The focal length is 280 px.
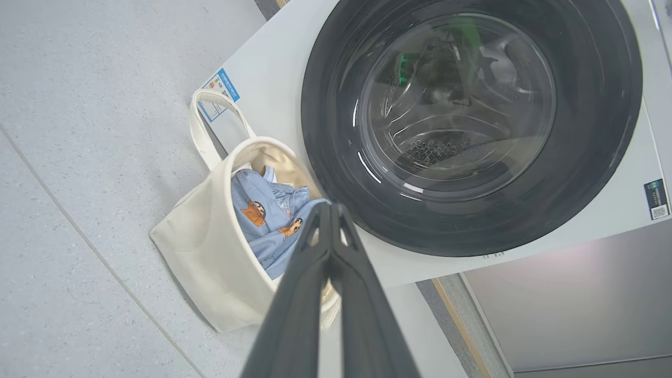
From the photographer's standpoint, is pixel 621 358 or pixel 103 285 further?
pixel 621 358

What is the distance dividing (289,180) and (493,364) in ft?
5.315

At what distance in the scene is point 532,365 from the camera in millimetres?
1617

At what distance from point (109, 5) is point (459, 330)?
5.672ft

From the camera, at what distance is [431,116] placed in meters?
0.485

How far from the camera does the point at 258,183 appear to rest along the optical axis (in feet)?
1.524

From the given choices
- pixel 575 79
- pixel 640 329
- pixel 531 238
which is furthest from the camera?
pixel 640 329

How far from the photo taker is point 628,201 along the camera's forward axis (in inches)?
15.85

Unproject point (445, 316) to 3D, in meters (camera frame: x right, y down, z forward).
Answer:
(0.533, 0.623, 1.357)

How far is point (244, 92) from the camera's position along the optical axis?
0.561 m

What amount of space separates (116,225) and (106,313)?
0.131 m

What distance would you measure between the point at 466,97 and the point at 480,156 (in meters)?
0.103

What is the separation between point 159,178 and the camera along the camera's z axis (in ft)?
1.718

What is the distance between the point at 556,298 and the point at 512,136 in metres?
1.471

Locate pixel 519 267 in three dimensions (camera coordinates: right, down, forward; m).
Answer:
(0.963, 0.413, 1.438)

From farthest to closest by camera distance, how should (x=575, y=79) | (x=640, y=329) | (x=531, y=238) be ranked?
(x=640, y=329), (x=531, y=238), (x=575, y=79)

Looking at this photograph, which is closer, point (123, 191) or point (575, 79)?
point (575, 79)

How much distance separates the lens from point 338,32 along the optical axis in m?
0.429

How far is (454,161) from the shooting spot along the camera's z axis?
0.493 m

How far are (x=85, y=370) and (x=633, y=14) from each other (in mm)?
840

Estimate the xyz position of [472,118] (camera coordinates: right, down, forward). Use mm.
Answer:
(229, -119, 457)

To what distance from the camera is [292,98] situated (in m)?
0.528

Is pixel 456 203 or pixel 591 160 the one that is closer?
pixel 591 160
